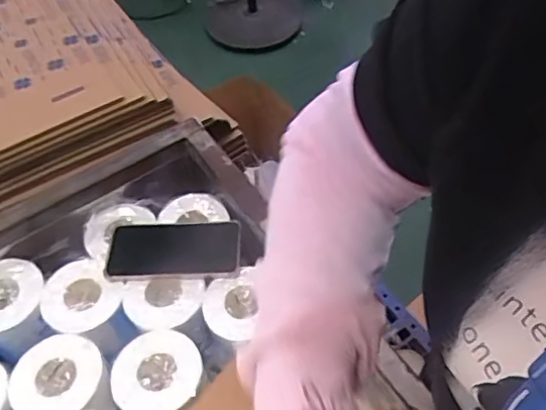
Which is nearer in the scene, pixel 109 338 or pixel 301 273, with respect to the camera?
pixel 301 273

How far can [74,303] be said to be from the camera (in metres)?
0.713

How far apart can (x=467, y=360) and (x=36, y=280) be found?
59.2 cm

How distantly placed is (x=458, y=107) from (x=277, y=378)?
6.99 inches

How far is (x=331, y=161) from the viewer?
14.90 inches

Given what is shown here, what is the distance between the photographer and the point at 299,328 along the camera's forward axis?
0.333 metres

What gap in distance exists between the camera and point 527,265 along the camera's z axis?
0.250 metres

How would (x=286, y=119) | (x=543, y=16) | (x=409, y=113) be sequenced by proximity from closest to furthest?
(x=543, y=16) < (x=409, y=113) < (x=286, y=119)

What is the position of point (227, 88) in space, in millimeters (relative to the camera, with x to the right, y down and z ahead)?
(-131, -341, 1651)

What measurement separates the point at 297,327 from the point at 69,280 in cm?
47.1

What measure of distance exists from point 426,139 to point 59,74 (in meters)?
0.714

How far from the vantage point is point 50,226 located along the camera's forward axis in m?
0.761

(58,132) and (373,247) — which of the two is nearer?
(373,247)

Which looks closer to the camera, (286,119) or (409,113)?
(409,113)

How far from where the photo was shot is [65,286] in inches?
28.28

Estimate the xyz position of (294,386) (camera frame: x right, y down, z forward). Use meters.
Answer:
(0.012, 0.100, 0.316)

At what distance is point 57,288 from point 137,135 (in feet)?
0.849

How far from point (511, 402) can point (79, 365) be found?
0.533 meters

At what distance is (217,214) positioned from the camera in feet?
2.486

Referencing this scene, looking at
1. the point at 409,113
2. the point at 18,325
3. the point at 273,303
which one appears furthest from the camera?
the point at 18,325

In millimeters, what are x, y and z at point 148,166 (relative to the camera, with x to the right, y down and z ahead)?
(-172, -55, 802)

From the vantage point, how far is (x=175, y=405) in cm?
62.7

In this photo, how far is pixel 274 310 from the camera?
1.129 feet
